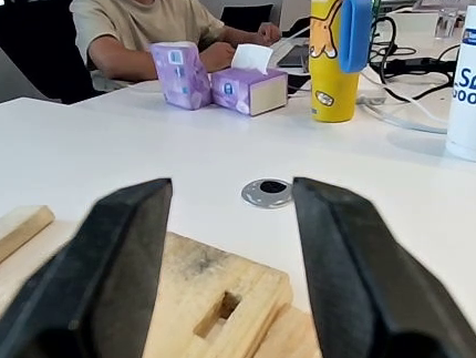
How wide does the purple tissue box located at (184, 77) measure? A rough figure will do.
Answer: About 0.10 meters
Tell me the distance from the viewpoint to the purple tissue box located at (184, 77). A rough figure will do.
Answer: About 0.63 meters
